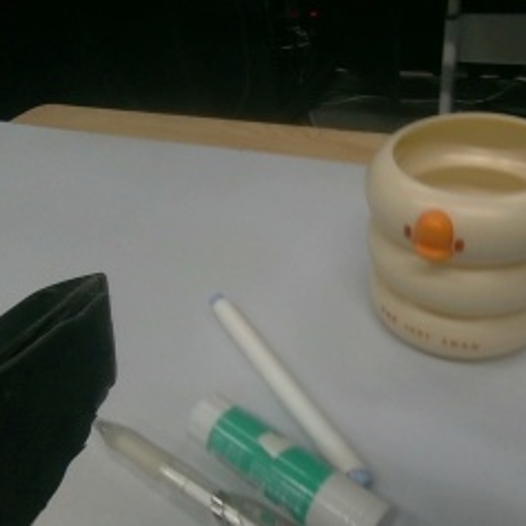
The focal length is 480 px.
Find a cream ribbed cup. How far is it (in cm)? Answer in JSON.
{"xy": [493, 211], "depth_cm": 19.4}
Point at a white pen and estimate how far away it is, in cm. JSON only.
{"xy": [318, 427], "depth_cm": 22.7}
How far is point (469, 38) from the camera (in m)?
1.539
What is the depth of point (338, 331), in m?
0.281
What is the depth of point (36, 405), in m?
0.063
